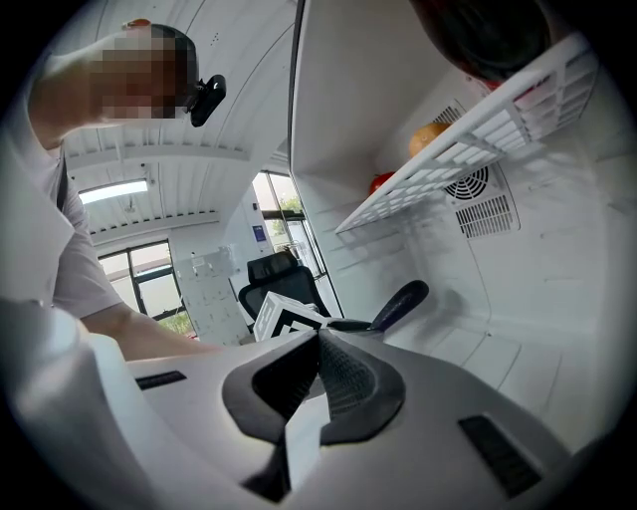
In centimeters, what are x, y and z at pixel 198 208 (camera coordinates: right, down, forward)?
(-256.0, -98.0, 260.2)

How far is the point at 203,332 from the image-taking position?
2.035 m

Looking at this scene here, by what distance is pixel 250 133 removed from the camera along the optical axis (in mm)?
1578

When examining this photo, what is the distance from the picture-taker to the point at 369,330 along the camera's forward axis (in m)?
0.230

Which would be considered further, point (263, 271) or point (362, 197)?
point (263, 271)

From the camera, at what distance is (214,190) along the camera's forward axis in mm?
2361

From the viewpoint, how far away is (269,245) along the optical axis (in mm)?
3894

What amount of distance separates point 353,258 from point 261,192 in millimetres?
4786

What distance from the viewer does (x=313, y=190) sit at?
29.3 centimetres

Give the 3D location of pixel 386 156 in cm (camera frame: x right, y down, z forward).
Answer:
(14.6, -21.4, 27.8)

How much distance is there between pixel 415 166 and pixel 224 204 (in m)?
3.602

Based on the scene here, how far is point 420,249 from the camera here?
0.964 feet

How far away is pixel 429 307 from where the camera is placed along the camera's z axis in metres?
0.298

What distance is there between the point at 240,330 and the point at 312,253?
337.2 cm

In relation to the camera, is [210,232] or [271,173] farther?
[271,173]

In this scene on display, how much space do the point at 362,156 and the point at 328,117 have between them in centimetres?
14.9

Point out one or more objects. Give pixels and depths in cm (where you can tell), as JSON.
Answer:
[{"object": "wire shelf", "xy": [468, 149]}, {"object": "eggplant", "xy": [400, 303], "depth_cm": 23.5}, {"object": "orange fruit", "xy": [427, 136], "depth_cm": 11.0}]
